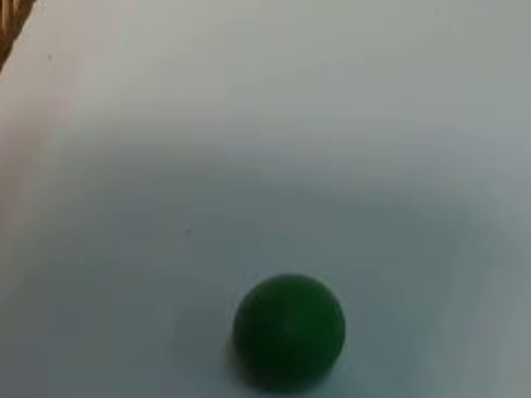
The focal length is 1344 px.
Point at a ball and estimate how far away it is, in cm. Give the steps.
Pixel: (291, 332)
Edge pixels: (287, 273), (287, 394)
Apparent size = 394 - 273 = 121 px
True size: about 4.8 cm
Depth = focal length * true size / apparent size = 1344 * 4.8 / 121 = 53.3 cm
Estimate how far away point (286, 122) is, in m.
0.658
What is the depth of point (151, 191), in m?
0.618
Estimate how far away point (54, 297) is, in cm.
56.8
